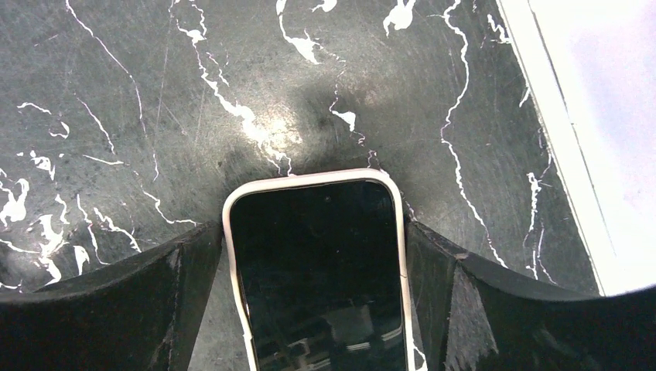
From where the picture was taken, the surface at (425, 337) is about 11.7 centimeters away.
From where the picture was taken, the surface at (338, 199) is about 14.5 centimeters away.
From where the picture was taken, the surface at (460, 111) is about 14.5 centimeters away.
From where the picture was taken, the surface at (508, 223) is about 15.5 centimeters away.
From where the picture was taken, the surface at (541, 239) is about 15.7 centimeters away.
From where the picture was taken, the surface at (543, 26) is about 13.9 centimeters away.
